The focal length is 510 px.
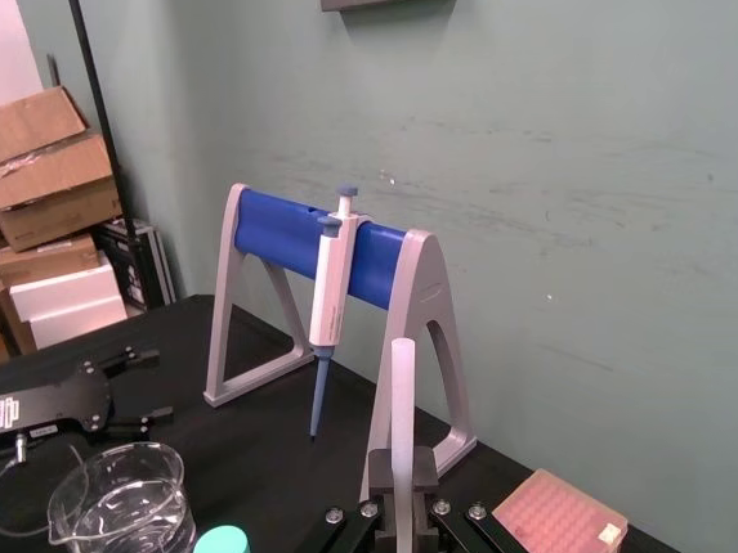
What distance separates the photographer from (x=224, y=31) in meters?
1.131

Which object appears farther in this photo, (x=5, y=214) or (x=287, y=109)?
(x=5, y=214)

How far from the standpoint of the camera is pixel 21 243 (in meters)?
1.665

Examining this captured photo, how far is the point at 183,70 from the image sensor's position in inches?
51.71

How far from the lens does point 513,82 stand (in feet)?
2.281

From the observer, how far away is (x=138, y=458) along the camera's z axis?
1.369ft

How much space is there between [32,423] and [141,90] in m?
1.344

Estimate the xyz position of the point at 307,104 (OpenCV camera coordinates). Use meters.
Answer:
(-0.123, -0.343, 1.011)

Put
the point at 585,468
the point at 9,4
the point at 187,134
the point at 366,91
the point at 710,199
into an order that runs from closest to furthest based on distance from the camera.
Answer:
the point at 710,199 → the point at 585,468 → the point at 366,91 → the point at 187,134 → the point at 9,4

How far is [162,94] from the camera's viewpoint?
4.713ft

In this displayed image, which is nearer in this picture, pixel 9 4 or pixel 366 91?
pixel 366 91

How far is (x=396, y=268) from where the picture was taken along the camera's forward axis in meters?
0.432

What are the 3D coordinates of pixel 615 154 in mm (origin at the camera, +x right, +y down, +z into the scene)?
(308, -152, 631)

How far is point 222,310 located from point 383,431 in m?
0.275

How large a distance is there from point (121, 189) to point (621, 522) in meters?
1.252

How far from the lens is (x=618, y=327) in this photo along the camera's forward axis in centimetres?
69.5

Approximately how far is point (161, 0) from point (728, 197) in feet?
4.355

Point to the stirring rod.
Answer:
[401,403]
